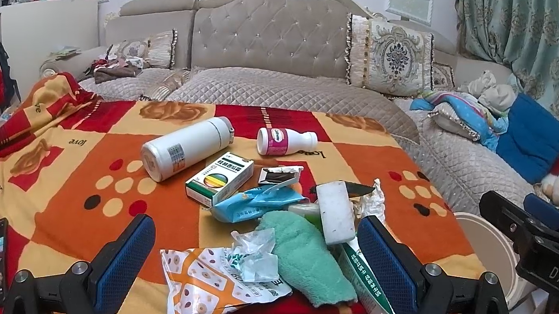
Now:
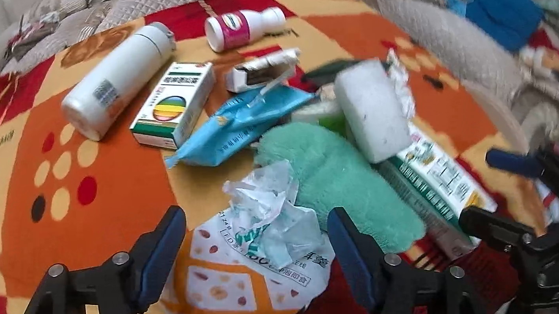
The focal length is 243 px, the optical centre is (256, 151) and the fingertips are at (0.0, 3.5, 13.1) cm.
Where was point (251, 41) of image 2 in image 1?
[287, 154]
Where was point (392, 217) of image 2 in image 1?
[329, 280]
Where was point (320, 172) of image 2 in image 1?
[291, 241]
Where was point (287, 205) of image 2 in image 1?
[263, 251]
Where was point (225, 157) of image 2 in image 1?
[240, 220]
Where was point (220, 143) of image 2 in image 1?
[239, 210]
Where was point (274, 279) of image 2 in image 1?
[240, 286]
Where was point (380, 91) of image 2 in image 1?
[339, 201]
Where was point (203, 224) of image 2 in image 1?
[211, 248]
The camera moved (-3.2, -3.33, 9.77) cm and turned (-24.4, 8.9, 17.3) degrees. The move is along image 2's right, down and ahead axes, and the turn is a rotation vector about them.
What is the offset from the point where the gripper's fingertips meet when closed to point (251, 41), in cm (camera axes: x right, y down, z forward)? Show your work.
Same point in image 1: (287, 154)
Lens distortion: small
Corrected for the turn = (287, 154) rotated by (24.4, -8.9, -17.3) degrees = (233, 42)
Parallax in x = 233 - 251 = -18 px
Pixels from centre = 233 - 256 = -23 px
Depth = (focal length · move right - pixels from centre · move ahead) / parallax = (243 · (-3.2) - (-23) · 9.77) / (-18) = (-777.6 - (-224.71)) / (-18) = -552.89 / (-18) = 30.7 cm
Right of the camera ≈ -0.7 cm
Down from the camera ≈ -15.0 cm
From the fingertips = (right, down, depth) - fingertips = (-0.7, -15.0, 30.7) - (0.0, 3.5, 13.1) = (-0.7, -18.5, 17.6) cm
Would closing now pinch that exact spot? no
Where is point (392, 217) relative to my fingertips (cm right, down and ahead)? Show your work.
Same point in image 1: (329, 280)
Lens distortion: large, but it mostly cancels out here
Corrected for the turn = (329, 280) rotated by (24.4, -8.9, -17.3) degrees = (300, 147)
Parallax in x = 300 - 392 = -92 px
Pixels from centre = 300 - 256 = 44 px
Depth = (focal length · move right - pixels from centre · move ahead) / parallax = (243 · (-3.2) - 44 · 9.77) / (-92) = (-777.6 - 429.88) / (-92) = -1207.48 / (-92) = 13.1 cm
Right of the camera ≈ 8.4 cm
Down from the camera ≈ 4.1 cm
From the fingertips = (right, down, depth) - fingertips = (8.4, 4.1, 13.1) - (0.0, 3.5, 13.1) = (8.4, 0.6, 0.0) cm
Would closing now pinch that exact spot? no
